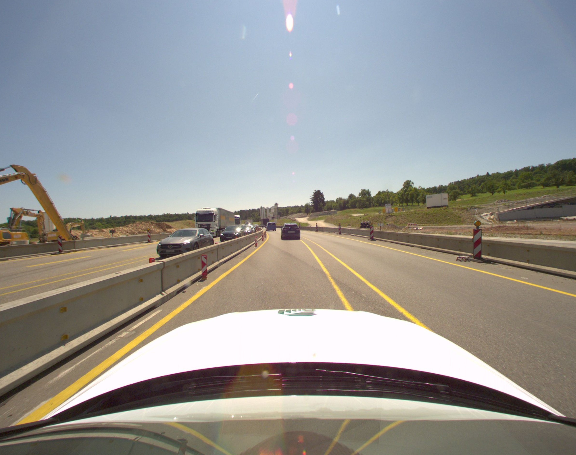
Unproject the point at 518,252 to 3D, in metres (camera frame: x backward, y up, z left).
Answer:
(-7.33, -0.79, -7.40)

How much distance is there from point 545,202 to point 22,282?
6614 centimetres

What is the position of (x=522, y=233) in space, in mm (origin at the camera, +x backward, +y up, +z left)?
(-23183, -652, -23954)

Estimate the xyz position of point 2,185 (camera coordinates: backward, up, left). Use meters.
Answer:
(-19.14, 3.33, 22.81)

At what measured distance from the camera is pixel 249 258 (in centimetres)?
1048

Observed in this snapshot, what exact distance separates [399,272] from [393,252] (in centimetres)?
481

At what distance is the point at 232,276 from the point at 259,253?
201 inches

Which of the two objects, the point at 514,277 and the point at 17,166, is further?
the point at 17,166

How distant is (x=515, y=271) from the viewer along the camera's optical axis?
664 cm

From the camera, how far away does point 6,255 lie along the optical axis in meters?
13.5

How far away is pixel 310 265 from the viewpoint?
8.39 m

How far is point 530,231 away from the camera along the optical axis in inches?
1080

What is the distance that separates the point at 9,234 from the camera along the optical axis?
30319 mm

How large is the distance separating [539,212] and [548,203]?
7.33ft

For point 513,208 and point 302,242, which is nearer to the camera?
point 302,242

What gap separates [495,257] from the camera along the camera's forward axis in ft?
26.6

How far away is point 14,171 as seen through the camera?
20216 mm

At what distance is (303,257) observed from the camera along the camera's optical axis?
1047 cm

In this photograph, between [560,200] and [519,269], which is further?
[560,200]

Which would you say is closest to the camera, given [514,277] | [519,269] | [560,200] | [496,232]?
[514,277]

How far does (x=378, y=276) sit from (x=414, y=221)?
51808 millimetres

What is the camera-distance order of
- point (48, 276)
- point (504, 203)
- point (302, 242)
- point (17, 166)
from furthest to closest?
point (504, 203), point (17, 166), point (302, 242), point (48, 276)

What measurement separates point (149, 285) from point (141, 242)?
22641mm
